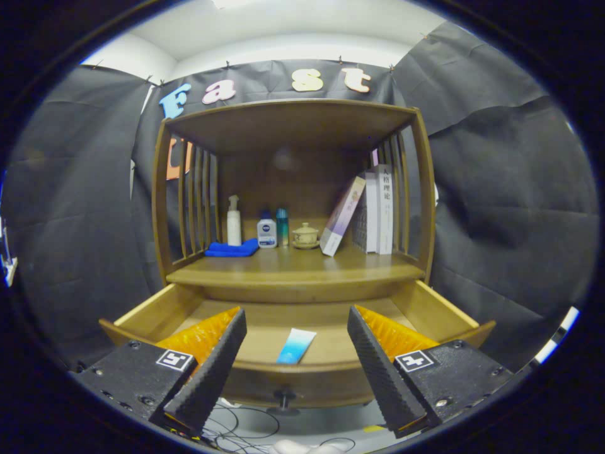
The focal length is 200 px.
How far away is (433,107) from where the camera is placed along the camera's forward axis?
27.83 inches

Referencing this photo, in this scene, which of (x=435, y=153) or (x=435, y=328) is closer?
(x=435, y=328)

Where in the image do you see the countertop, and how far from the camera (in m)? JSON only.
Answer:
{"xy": [296, 268], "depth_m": 0.427}

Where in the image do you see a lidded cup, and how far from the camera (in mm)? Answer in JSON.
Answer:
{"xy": [305, 235], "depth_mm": 604}

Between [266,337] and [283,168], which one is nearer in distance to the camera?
[266,337]

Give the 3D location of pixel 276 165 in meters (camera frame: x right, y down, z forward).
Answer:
(-0.086, -0.240, 0.658)

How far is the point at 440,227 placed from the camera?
0.88 meters

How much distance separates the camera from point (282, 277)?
37.0 centimetres

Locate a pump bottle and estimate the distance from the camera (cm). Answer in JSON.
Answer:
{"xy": [234, 221], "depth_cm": 62.7}

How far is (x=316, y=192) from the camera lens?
0.67m

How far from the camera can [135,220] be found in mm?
927

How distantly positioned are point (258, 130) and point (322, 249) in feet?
1.31

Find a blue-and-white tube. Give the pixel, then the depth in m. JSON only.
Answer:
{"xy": [296, 345], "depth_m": 0.285}

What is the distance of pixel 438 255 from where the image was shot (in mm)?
875

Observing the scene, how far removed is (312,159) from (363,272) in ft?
1.53

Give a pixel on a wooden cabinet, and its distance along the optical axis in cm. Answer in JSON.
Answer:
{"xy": [426, 188], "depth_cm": 33.0}

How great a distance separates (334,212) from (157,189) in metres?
0.50

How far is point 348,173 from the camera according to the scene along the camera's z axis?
66.4 centimetres

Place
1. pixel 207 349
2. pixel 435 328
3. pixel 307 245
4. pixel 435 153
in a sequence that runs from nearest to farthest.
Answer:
pixel 207 349
pixel 435 328
pixel 307 245
pixel 435 153

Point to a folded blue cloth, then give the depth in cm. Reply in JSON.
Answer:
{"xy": [232, 249], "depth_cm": 54.0}

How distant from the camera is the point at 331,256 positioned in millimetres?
511

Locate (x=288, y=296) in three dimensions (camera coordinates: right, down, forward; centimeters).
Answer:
(-3.1, 18.4, 44.3)

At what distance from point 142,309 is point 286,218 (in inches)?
20.22
